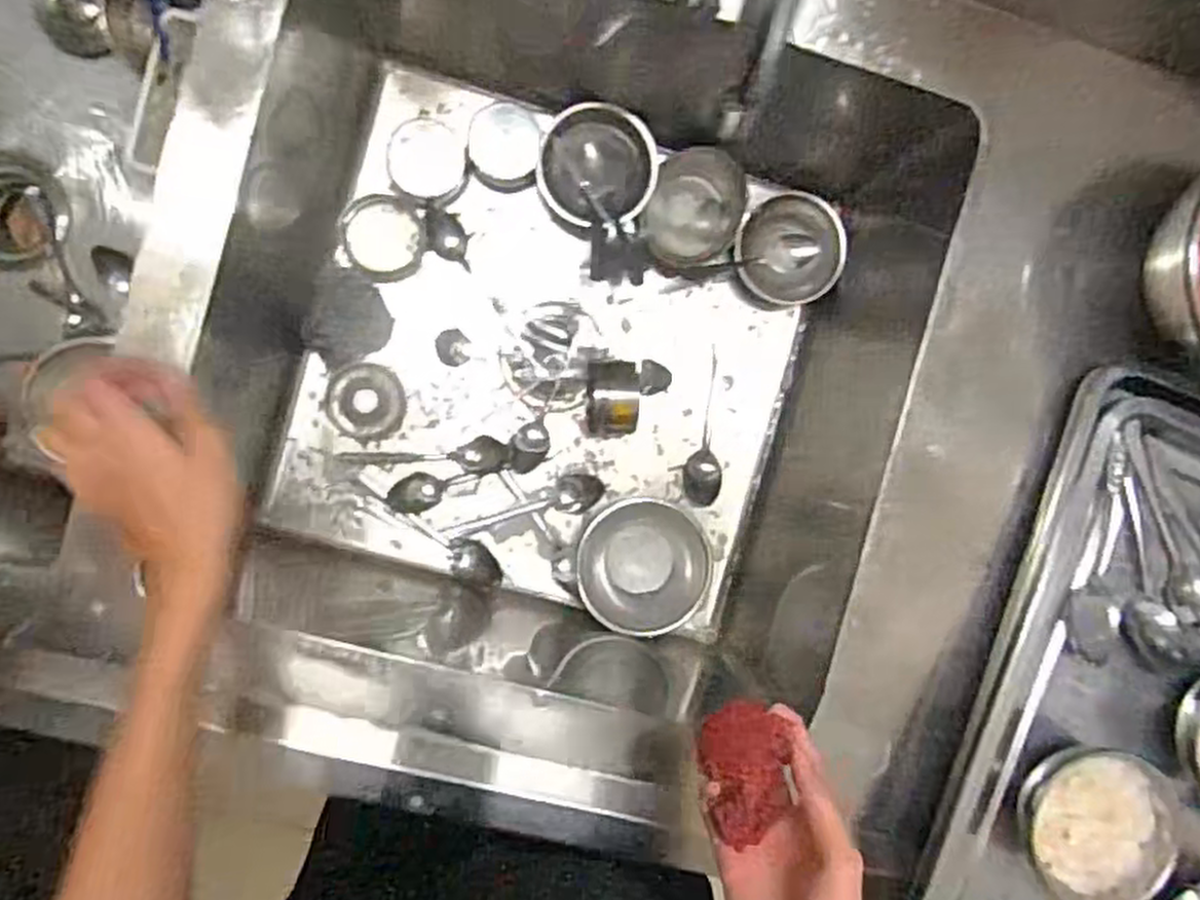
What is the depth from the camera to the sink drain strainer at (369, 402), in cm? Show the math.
Edges: (323, 402), (406, 402)
Real span parallel to the image plane ~ 8.4 cm
Apparent span = 406 - 323 = 83 px
Focal length ~ 810 px
Depth = focal length * real span / apparent span = 810 * 8.4 / 83 = 82.0 cm
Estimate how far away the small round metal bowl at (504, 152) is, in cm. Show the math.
Edges: (505, 100), (505, 193)
Real span parallel to the image plane ~ 9.2 cm
Apparent span = 193 - 100 = 93 px
Depth = focal length * real span / apparent span = 810 * 9.2 / 93 = 80.1 cm
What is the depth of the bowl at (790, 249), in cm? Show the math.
Edges: (790, 191), (790, 307)
Real span parallel to the image plane ~ 11.8 cm
Apparent span = 307 - 191 = 116 px
Depth = focal length * real span / apparent span = 810 * 11.8 / 116 = 82.4 cm
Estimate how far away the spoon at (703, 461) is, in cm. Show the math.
Edges: (711, 349), (717, 497)
Real span parallel to the image plane ~ 15.7 cm
Apparent span = sqrt((717 - 711)**2 + (497 - 349)**2) = 148 px
Depth = focal length * real span / apparent span = 810 * 15.7 / 148 = 85.9 cm
